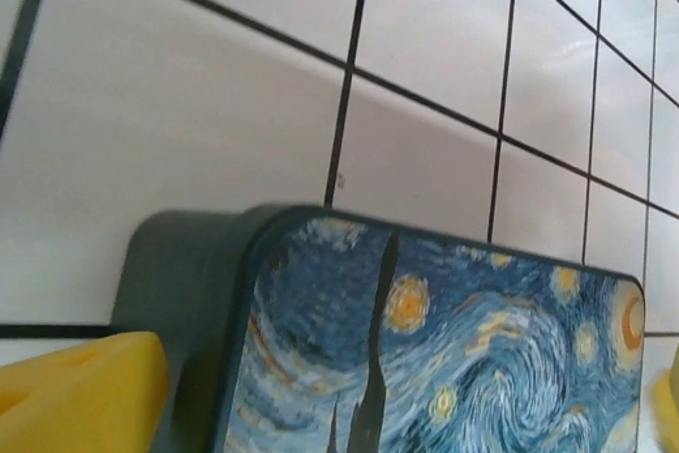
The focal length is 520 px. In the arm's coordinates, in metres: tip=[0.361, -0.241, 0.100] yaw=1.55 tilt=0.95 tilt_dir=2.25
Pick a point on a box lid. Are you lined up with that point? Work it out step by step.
Box lid: pixel (429, 376)
Going straight down, the gripper lands at: (363, 343)
Error right in the image ≈ 0.019 m
Error up in the image ≈ -0.011 m
Image right, in the arm's axes = (cos(yaw), sin(yaw)) = (cos(1.55), sin(1.55)) = (0.021, 1.000)
Image up, in the arm's axes = (-sin(yaw), cos(yaw)) = (-1.000, 0.021)
Move = error right * image right + error up * image up = 0.019 * (0.021, 1.000) + (-0.011) * (-1.000, 0.021) = (0.011, 0.019) m
New position = tip + move = (0.361, -0.241) + (0.011, 0.019) = (0.372, -0.222) m
Distance to move = sqrt(0.011^2 + 0.019^2) = 0.022 m
Lined up (within 0.02 m)? 0.022 >= 0.02, so no
